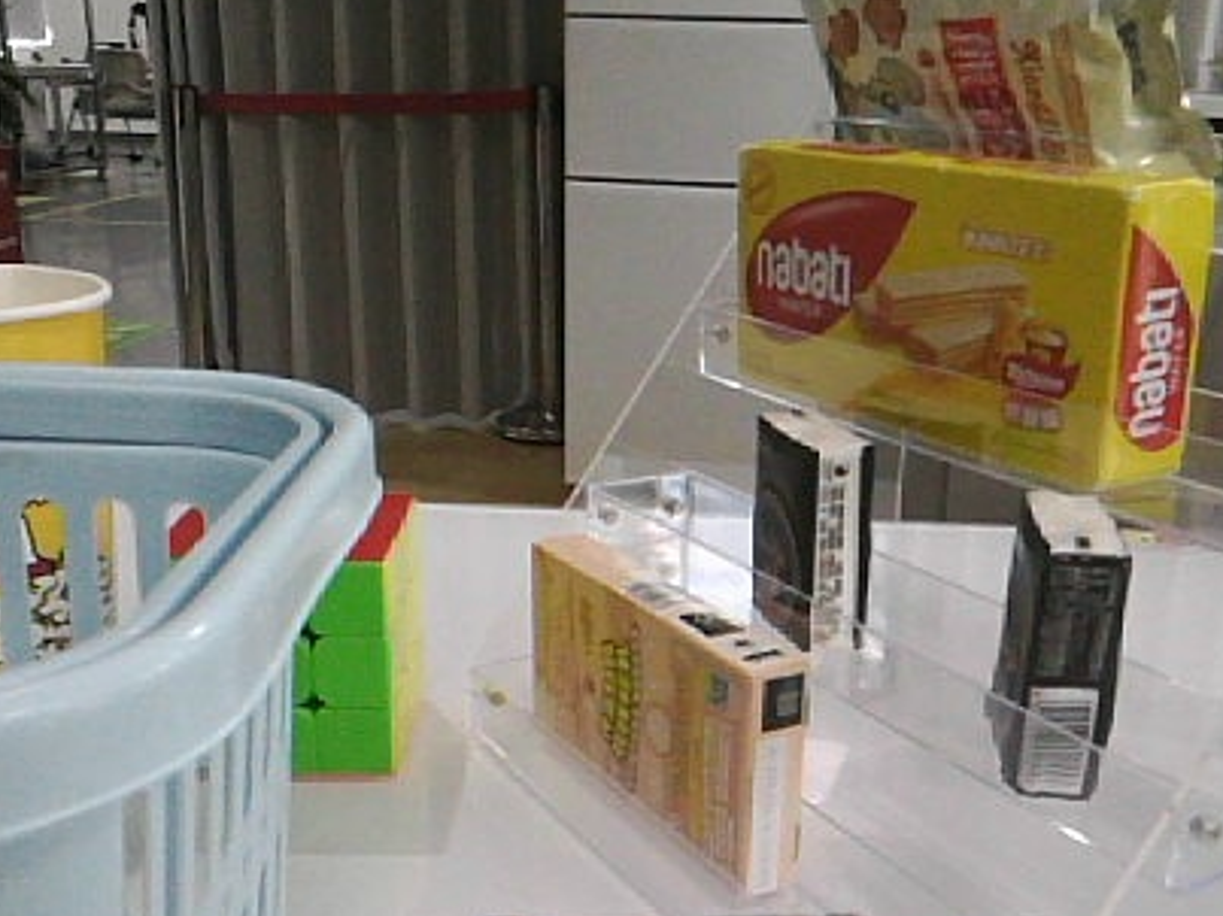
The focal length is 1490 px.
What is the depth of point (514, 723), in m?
0.616
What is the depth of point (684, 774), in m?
0.512
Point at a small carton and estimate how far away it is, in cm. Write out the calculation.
Location: (990, 307)
Opposite edges: (953, 447), (981, 157)
Apparent size = √((981 − 953)² + (447 − 157)²) = 291 px
Physical size ≈ 9.2 cm
Distance from the camera = focal length × physical size ÷ apparent size = 1490 × 9.2 ÷ 291 = 47.1 cm
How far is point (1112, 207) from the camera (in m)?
0.428
